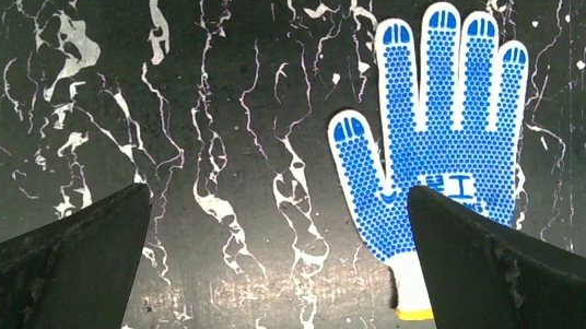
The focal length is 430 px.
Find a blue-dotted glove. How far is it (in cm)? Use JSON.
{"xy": [453, 125], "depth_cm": 30.8}
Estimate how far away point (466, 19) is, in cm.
30.6
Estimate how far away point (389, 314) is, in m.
0.32
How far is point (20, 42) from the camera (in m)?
0.28
